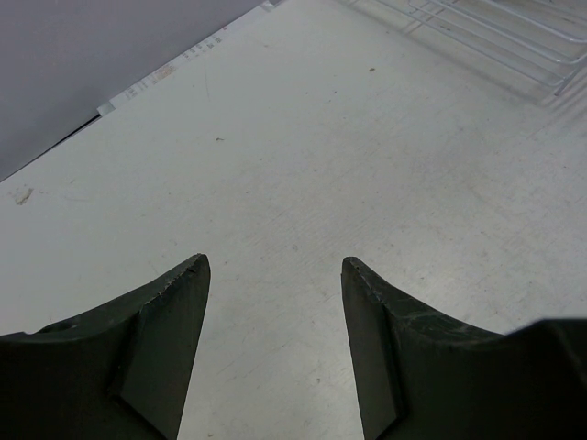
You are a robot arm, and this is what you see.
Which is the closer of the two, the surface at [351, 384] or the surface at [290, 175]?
The surface at [351, 384].
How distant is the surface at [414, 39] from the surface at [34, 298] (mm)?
538 millimeters.
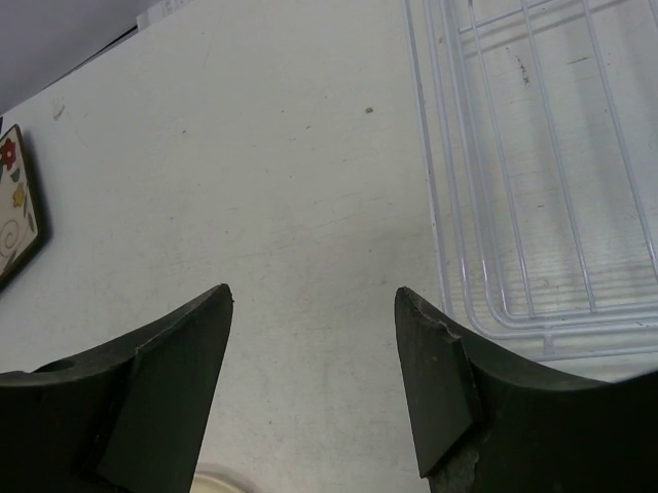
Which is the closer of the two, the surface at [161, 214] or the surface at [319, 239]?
The surface at [319, 239].
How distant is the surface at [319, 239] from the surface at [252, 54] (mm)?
211 millimeters.
